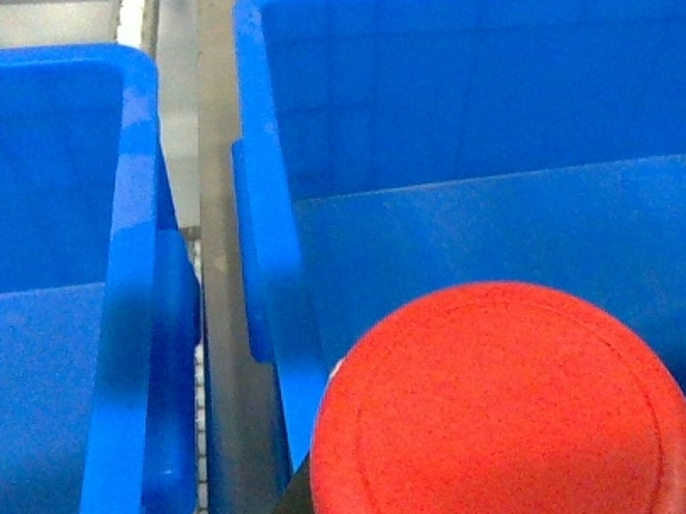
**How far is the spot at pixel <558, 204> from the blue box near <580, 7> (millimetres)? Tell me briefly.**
Just about 145 mm.

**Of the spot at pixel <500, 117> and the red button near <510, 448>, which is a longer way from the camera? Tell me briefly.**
The spot at pixel <500, 117>, it's more distant.

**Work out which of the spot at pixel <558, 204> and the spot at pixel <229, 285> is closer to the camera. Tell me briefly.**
The spot at pixel <229, 285> is closer to the camera.

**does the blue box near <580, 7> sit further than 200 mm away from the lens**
Yes

